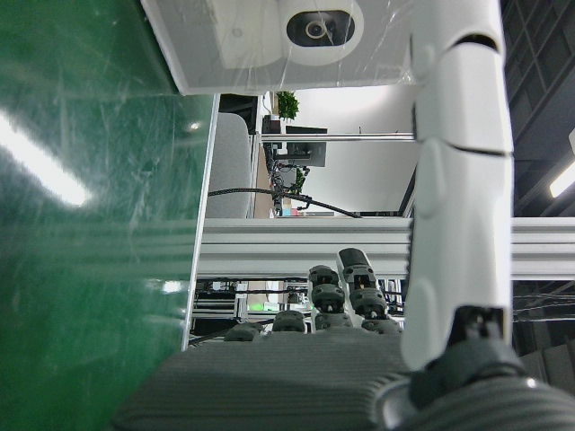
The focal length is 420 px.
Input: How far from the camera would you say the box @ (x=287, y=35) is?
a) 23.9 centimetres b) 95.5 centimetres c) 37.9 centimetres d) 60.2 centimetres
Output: a) 23.9 centimetres
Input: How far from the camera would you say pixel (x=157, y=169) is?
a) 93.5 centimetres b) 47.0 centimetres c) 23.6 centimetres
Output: c) 23.6 centimetres
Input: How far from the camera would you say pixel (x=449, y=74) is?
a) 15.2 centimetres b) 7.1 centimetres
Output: b) 7.1 centimetres
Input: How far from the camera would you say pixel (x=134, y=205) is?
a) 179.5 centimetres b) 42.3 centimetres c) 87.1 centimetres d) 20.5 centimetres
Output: d) 20.5 centimetres
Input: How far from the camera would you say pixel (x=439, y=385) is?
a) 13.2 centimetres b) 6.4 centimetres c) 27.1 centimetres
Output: b) 6.4 centimetres
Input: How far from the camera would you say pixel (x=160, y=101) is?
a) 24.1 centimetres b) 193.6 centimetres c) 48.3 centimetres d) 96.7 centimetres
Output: a) 24.1 centimetres
